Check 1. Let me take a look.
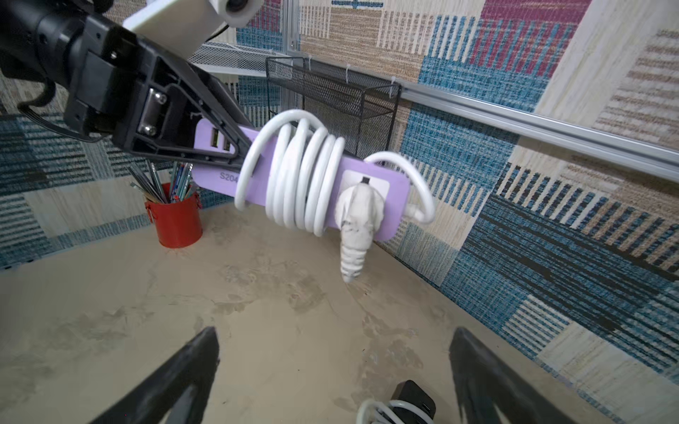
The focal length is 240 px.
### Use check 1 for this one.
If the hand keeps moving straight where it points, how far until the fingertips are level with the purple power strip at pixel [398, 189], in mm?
93 mm

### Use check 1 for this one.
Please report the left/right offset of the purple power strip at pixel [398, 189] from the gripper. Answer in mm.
Right 42 mm

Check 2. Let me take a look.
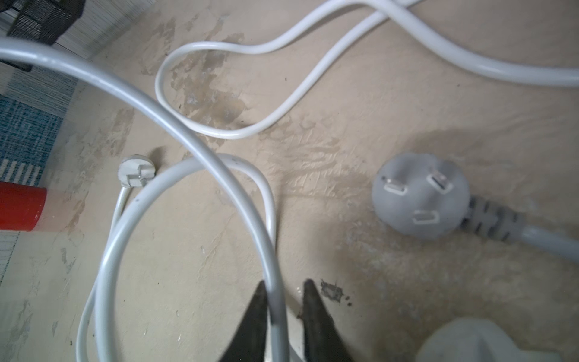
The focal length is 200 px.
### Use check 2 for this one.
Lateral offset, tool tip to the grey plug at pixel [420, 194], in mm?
Right 54 mm

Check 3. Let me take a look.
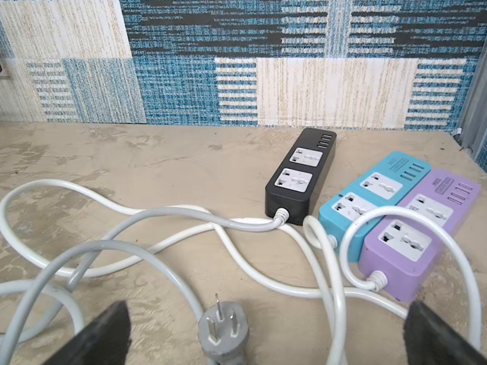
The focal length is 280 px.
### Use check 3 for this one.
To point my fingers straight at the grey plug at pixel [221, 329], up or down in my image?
Down

